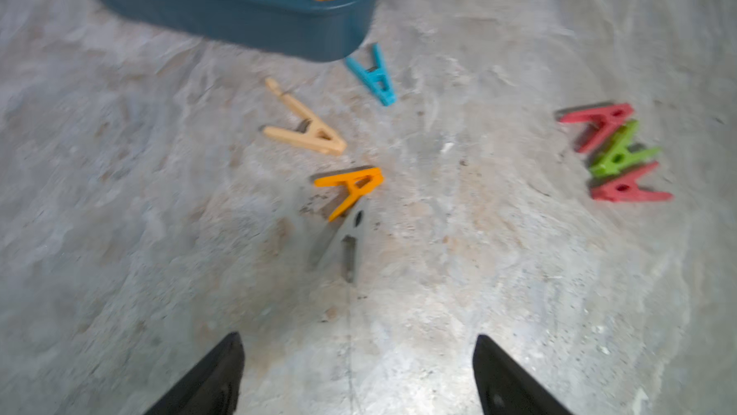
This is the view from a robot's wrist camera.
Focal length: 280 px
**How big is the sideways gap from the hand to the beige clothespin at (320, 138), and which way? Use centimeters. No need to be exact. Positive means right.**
-3

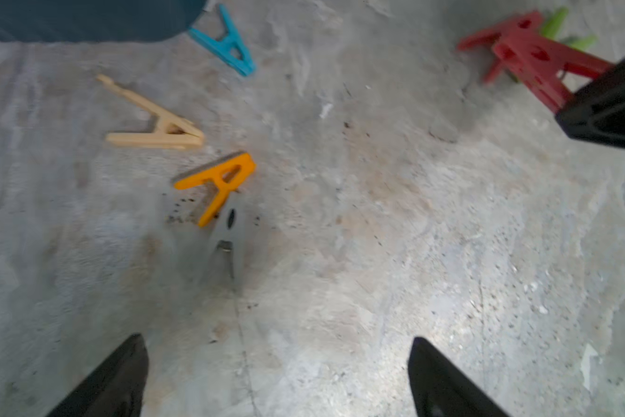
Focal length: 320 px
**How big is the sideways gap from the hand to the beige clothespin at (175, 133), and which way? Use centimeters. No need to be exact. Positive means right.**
-6

